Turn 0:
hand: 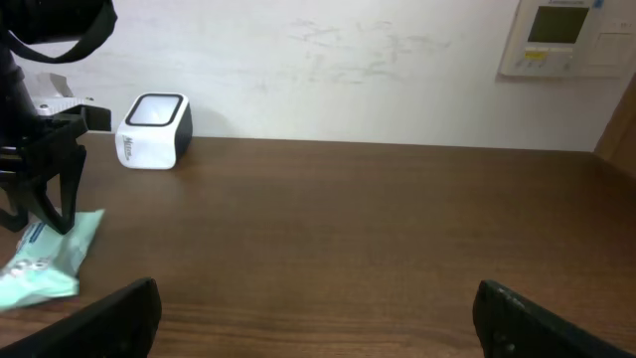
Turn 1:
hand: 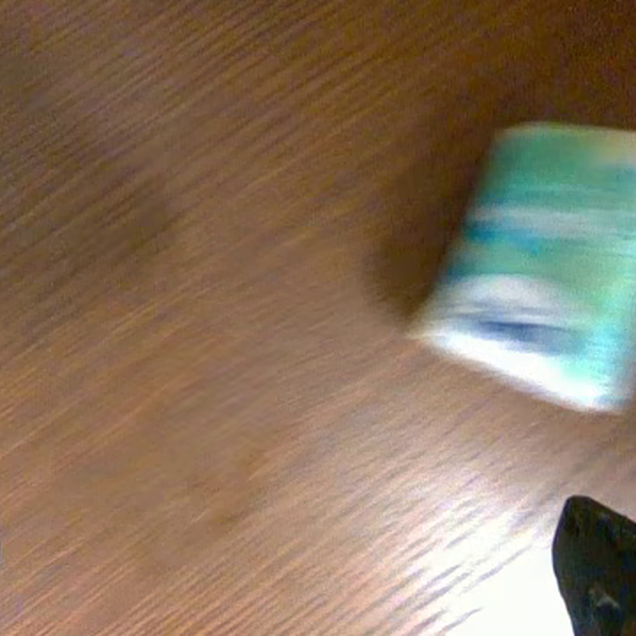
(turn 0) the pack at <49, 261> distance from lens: 27.9 centimetres
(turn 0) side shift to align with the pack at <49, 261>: 23.2 centimetres left
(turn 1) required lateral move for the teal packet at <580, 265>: Right
